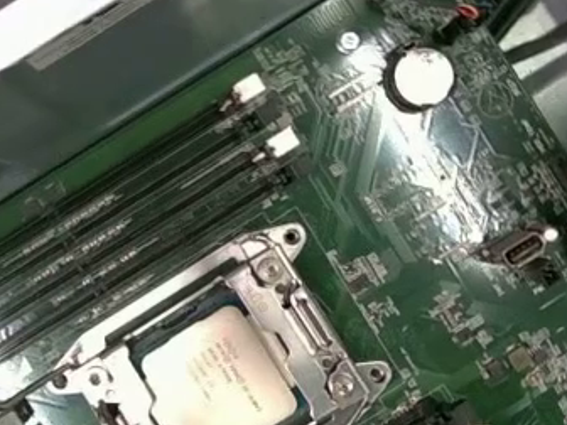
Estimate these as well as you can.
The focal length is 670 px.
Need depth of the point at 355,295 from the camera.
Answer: around 23.7 cm
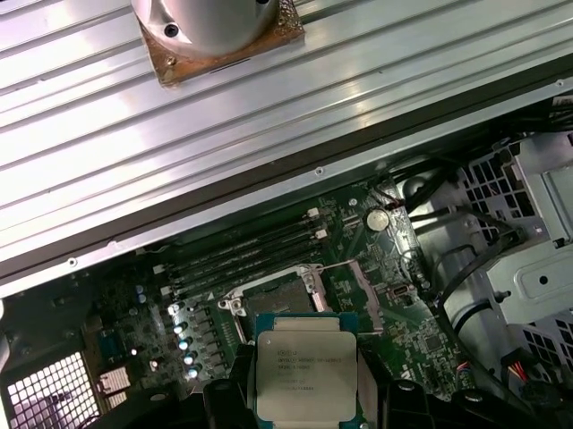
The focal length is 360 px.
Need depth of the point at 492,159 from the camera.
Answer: around 28.2 cm
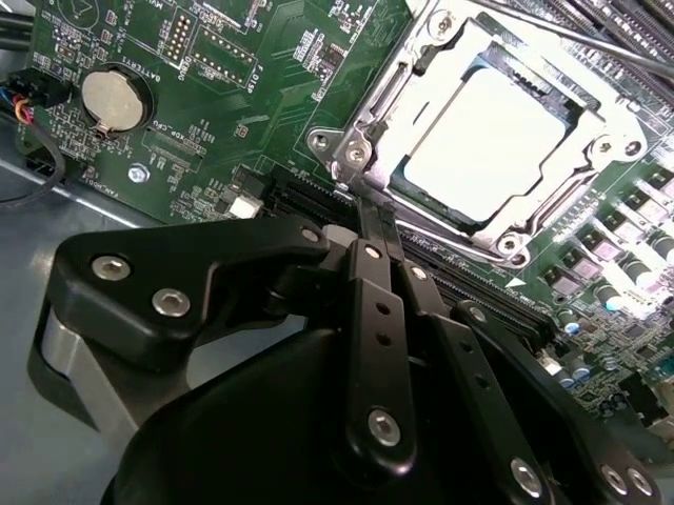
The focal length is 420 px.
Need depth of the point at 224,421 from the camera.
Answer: around 6.2 cm
